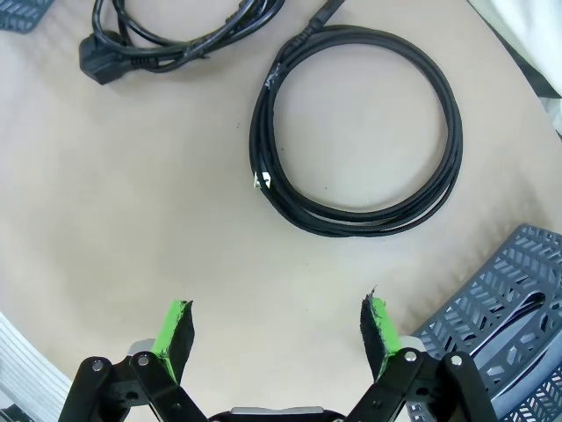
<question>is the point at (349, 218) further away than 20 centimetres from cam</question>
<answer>yes</answer>
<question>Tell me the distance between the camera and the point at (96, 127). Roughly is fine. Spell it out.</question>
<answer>twenty-three centimetres</answer>
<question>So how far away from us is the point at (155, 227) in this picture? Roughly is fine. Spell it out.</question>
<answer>twenty-five centimetres</answer>
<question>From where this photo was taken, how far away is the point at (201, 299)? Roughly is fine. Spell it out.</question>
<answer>twenty-seven centimetres</answer>
